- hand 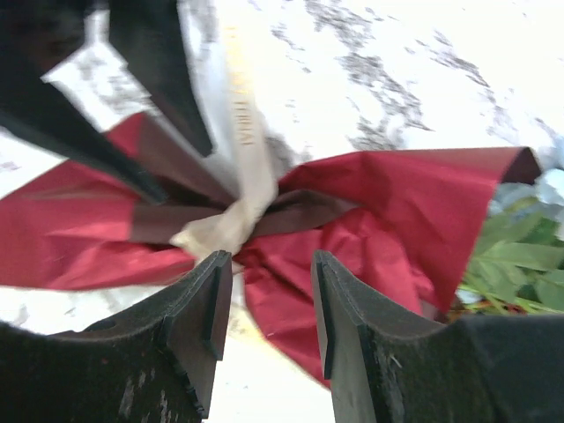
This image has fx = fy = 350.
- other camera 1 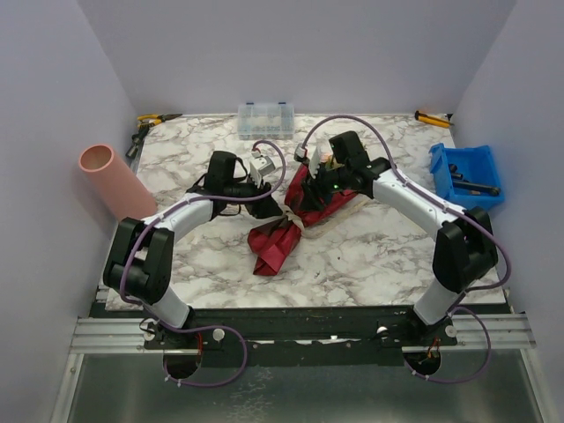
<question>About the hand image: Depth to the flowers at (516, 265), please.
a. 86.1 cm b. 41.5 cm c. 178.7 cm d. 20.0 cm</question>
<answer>d. 20.0 cm</answer>
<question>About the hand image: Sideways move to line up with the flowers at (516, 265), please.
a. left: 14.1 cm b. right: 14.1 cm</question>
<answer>b. right: 14.1 cm</answer>
